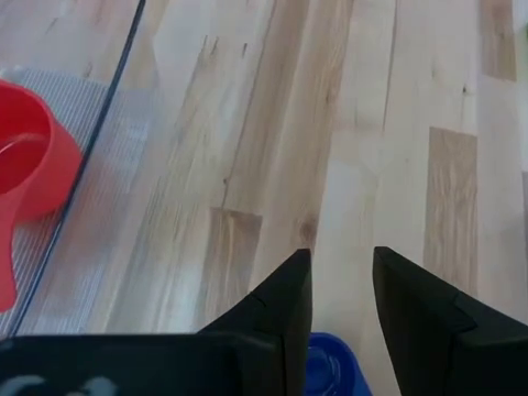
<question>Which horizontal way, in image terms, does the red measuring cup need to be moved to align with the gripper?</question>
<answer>right</answer>
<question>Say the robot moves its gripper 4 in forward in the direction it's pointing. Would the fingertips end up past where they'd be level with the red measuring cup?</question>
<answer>no</answer>
